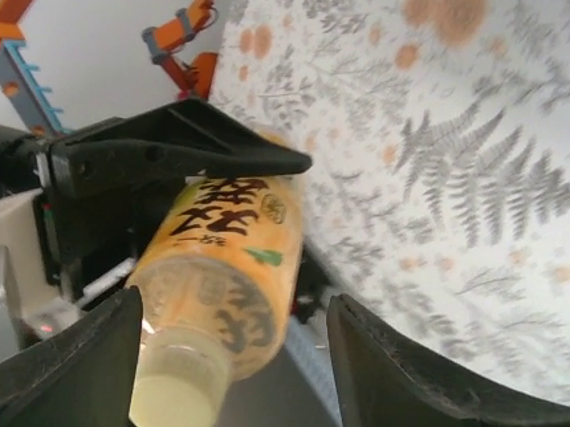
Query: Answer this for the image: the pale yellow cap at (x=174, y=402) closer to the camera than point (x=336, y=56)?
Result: Yes
